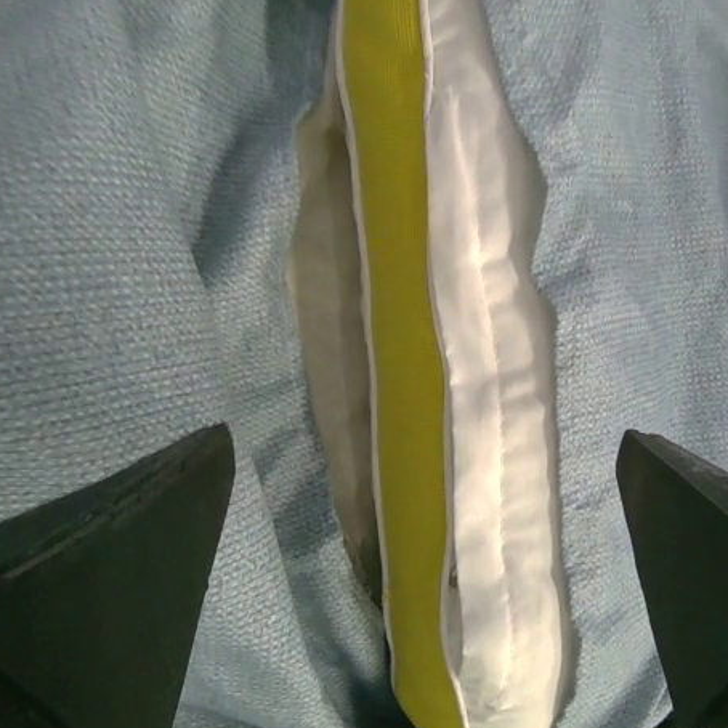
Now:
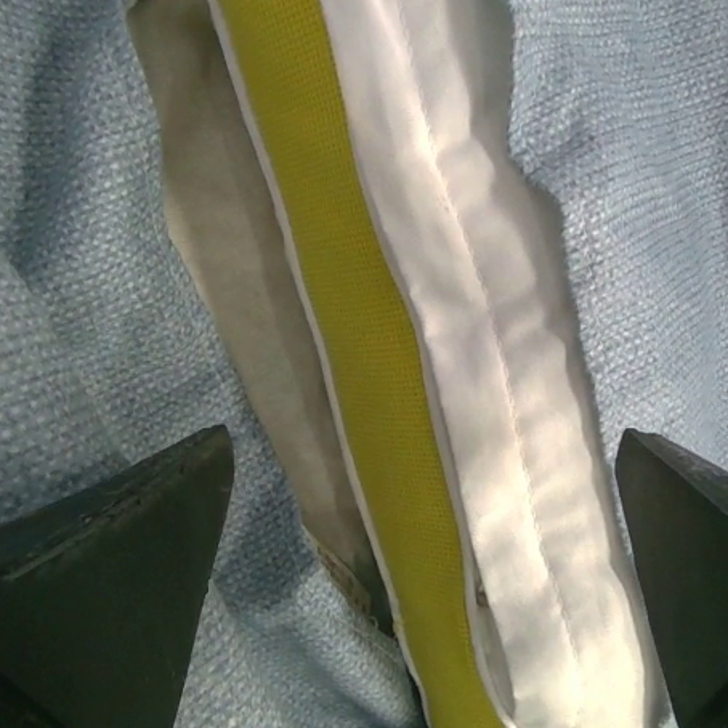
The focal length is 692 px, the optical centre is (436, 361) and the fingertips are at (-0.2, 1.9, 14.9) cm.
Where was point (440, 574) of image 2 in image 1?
[425, 558]
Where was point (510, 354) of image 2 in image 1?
[506, 406]
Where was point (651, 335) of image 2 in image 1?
[608, 414]
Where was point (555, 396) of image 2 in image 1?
[532, 442]
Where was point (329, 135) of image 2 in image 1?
[411, 232]
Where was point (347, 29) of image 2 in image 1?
[439, 175]
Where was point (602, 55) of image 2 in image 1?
[611, 212]
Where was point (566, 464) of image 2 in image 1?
[532, 491]
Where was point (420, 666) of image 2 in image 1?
[396, 631]
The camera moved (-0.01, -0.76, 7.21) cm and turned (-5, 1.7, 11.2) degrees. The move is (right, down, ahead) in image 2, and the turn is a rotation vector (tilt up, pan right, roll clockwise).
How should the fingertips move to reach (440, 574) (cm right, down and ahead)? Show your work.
Match in image 1: (425, 558)
Lens distortion: small
Without the rotation = (425, 558) rotated by (5, -1.7, -11.2) degrees = (437, 495)
Shift in y = 495 − 574 = -79 px
Pixels from centre = 495 − 361 = 134 px
Depth = (focal length × move down − pixels from centre × move ahead) / shift = (692 × (-0.76) − 134 × 7.21) / (-79) = (-525.92 − 966.14) / (-79) = -1492.06 / (-79) = 18.9 cm
Right of the camera = (x − centre x) × depth / focal length = (440 − 436) × 18.9 / 692 = 0.1 cm
Down from the camera = (y − centre y) × depth / focal length = (574 − 361) × 18.9 / 692 = 5.8 cm
Offset = (right, down, depth) − fingertips = (0.1, 5.8, 18.9) − (-0.2, 1.9, 14.9) = (0.3, 3.9, 4.0) cm
Between the fingers? no
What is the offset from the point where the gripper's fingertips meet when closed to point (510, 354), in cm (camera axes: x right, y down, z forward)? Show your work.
Match in image 1: (506, 406)
Lens distortion: small
Without the rotation = (506, 406) rotated by (5, -1.7, -11.2) degrees = (487, 333)
Shift in x = 487 − 510 = -23 px
Pixels from centre = 487 − 436 = 51 px
Depth = (focal length × move right − pixels from centre × move ahead) / shift = (692 × (-0.01) − 51 × 7.21) / (-23) = (-6.92 − 367.71) / (-23) = -374.63 / (-23) = 16.3 cm
Right of the camera = (x − centre x) × depth / focal length = (510 − 436) × 16.3 / 692 = 1.7 cm
Down from the camera = (y − centre y) × depth / focal length = (354 − 361) × 16.3 / 692 = -0.2 cm
Offset = (right, down, depth) − fingertips = (1.7, -0.2, 16.3) − (-0.2, 1.9, 14.9) = (1.9, -2.1, 1.4) cm
Between the fingers? no
